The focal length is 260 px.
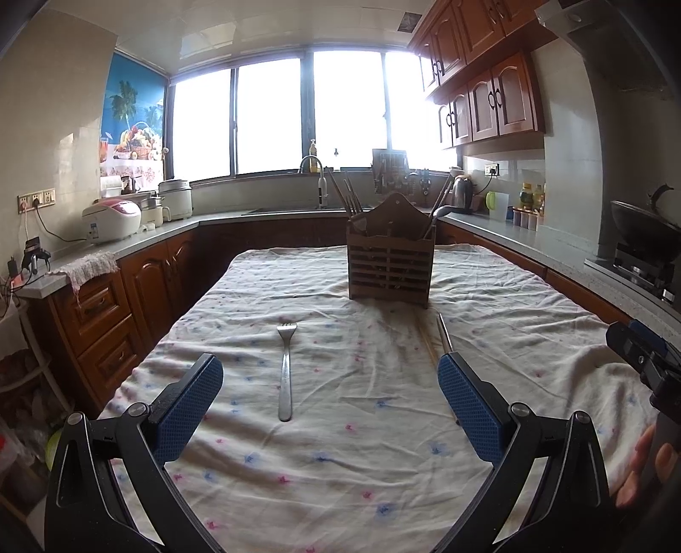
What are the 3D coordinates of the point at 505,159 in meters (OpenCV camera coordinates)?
(1.195, -0.804, 1.327)

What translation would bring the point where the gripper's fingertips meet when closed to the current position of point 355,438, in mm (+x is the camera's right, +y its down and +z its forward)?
(24, 101, 64)

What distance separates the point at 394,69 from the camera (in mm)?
1726

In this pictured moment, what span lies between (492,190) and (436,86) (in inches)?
33.03

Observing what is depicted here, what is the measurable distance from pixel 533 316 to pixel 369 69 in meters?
2.353

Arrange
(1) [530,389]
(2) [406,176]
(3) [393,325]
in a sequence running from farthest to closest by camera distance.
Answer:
1. (2) [406,176]
2. (3) [393,325]
3. (1) [530,389]

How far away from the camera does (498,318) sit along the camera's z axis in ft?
1.209

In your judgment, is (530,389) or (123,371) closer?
(530,389)

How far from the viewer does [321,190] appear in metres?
1.795

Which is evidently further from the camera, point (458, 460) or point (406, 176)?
point (406, 176)

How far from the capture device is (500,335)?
1.051 feet

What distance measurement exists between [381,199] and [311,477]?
1.897 meters

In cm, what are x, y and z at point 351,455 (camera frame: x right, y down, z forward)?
(1.9, 14.2, 17.6)

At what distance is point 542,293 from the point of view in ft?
1.421

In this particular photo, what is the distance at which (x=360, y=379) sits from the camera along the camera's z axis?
0.269m

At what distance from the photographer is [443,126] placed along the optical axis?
5.365ft

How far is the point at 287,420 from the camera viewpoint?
0.216 m

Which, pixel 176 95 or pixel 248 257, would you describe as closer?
pixel 248 257

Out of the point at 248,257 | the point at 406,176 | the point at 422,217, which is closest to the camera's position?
the point at 422,217

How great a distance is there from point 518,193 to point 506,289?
124.8 centimetres

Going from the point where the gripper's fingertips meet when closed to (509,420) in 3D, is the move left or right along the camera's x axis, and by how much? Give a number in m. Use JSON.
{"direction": "right", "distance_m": 0.054}

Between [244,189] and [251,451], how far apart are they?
2061mm

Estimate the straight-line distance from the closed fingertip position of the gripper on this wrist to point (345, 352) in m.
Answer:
0.196

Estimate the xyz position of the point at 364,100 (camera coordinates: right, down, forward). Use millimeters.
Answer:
(318, -1524, 1847)

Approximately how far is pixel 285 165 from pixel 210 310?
1926 millimetres

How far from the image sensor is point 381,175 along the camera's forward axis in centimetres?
170.3

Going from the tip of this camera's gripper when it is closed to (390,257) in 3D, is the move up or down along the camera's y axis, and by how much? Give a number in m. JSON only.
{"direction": "up", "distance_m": 0.071}
